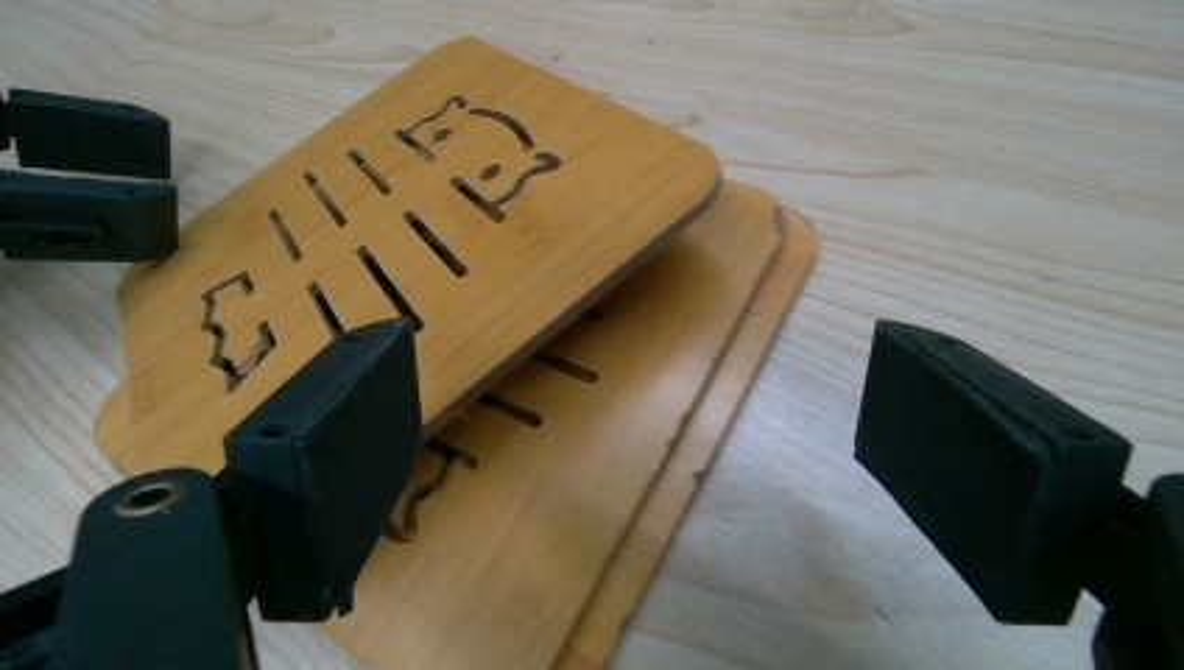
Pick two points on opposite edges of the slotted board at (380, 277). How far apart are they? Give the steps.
Physical size ≈ 15.2 cm
Edges: (121, 462), (619, 107)
Apparent size = √((619 - 121)² + (462 - 107)²) = 612 px
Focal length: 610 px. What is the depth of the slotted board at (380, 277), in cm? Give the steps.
Distance from the camera = focal length × physical size / apparent size = 610 × 15.2 / 612 = 15.2 cm
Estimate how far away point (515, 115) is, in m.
0.166
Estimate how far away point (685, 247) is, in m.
0.158
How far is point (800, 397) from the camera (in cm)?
13.8
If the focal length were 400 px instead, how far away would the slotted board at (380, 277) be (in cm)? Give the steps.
Distance from the camera = focal length × physical size / apparent size = 400 × 15.2 / 612 = 9.9 cm
